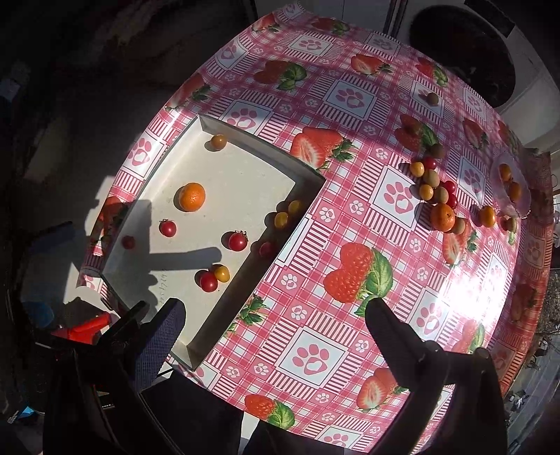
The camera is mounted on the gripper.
Q: am i right that the spot at column 120, row 144 is further from camera than the spot at column 319, row 274
(yes/no)
A: Yes.
Q: The spot at column 120, row 144 to the spot at column 228, row 132, how far? Use centimeters. Number only.
A: 120.0
Q: The spot at column 100, row 286 — depth? Use centimeters. Number only.
A: 28.3
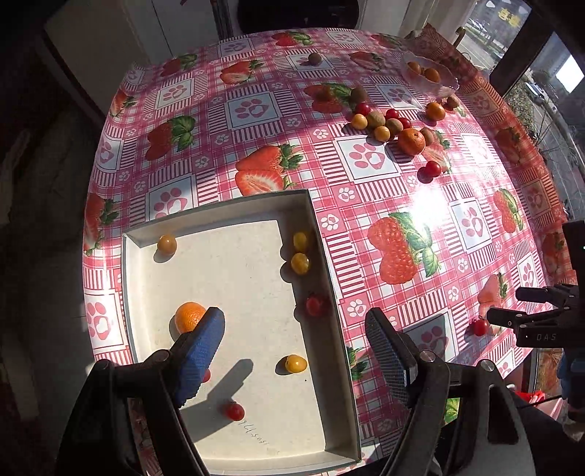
Q: am i right that the spot at column 237, row 364 is further from camera than the spot at column 366, row 168
(yes/no)
A: No.
Q: The spot at column 410, row 127 to the spot at column 122, row 223, how far? Use centimeters. Number only.
A: 41.9
Q: The spot at column 165, row 352 — depth? Use centimeters. Number only.
A: 7.2
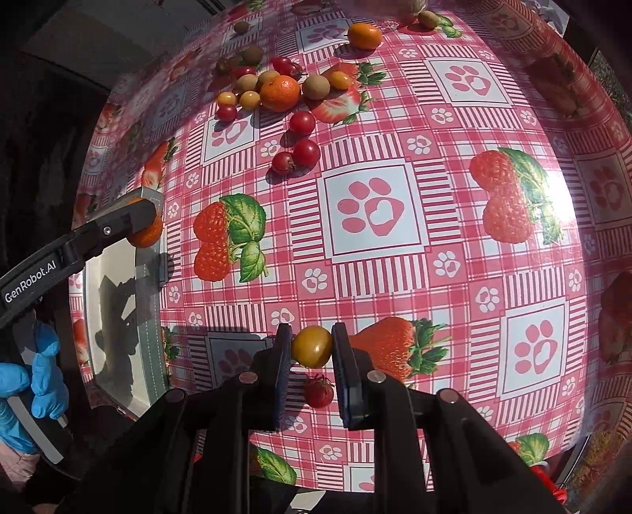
Q: am i right that the spot at column 190, row 163 is further from camera than the spot at column 505, row 240
(yes/no)
A: Yes.
Q: The spot at column 505, row 240 to the spot at column 190, row 163, how far? Use centimeters. Number only.
A: 31.7
Q: The spot at column 316, row 317 — depth? Use centimeters. Number only.
A: 18.0
